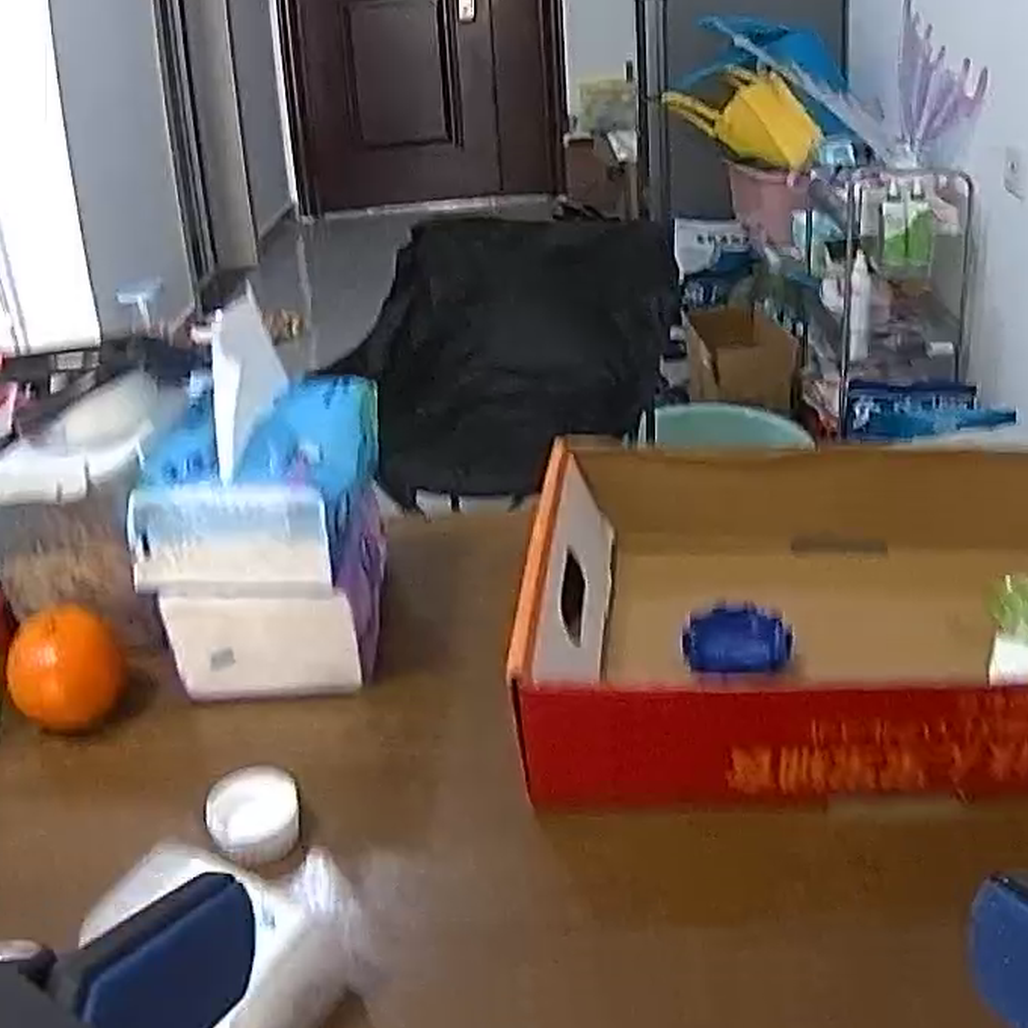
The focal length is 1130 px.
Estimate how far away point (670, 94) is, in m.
2.642
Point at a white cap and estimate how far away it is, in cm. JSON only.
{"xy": [254, 814], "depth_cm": 46.2}
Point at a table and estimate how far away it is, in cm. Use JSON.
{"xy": [654, 957], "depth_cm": 41.4}
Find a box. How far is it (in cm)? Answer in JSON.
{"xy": [888, 761], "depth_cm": 46.1}
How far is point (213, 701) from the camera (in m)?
0.555
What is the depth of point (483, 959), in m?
0.415
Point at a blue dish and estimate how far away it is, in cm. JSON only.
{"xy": [741, 643], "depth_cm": 55.4}
